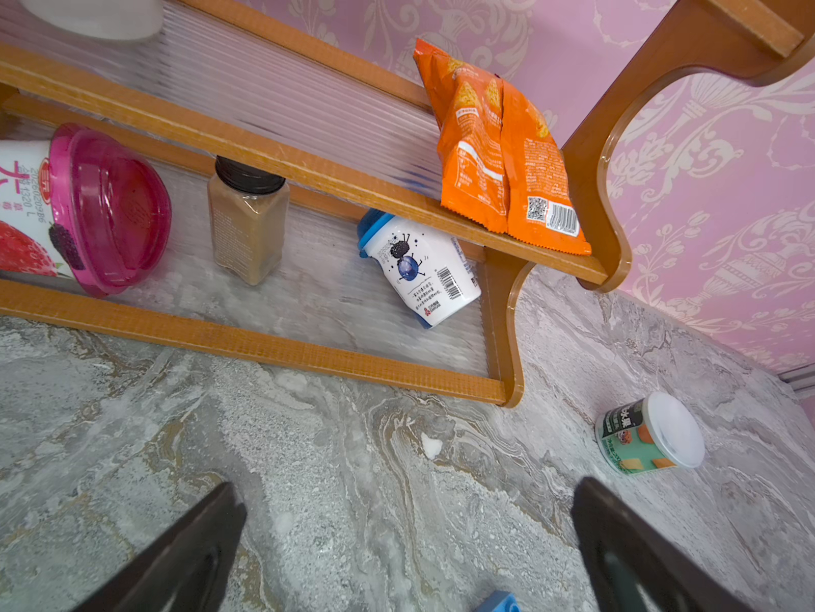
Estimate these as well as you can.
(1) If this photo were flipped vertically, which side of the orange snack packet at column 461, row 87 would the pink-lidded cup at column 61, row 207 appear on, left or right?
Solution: left
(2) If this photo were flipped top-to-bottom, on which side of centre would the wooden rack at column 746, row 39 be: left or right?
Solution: right
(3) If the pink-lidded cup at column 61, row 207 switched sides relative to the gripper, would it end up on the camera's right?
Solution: yes
